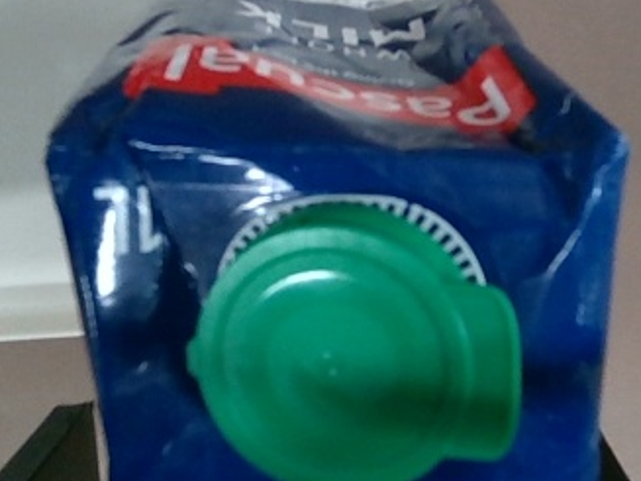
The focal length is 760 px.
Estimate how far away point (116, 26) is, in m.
0.273
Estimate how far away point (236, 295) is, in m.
0.081
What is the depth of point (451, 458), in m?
0.088
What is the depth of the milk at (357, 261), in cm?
8.4
